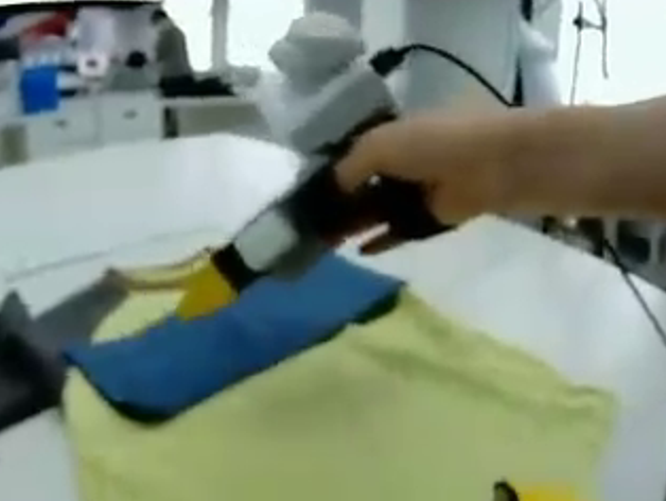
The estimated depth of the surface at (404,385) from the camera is 314 mm.
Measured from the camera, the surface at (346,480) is 227 mm away.
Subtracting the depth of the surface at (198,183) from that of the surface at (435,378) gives -423 mm.
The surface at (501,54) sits 4270 mm from the camera.
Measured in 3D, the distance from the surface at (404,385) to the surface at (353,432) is 66 mm.
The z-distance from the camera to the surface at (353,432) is 263 mm.
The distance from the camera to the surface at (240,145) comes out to 1096 mm.
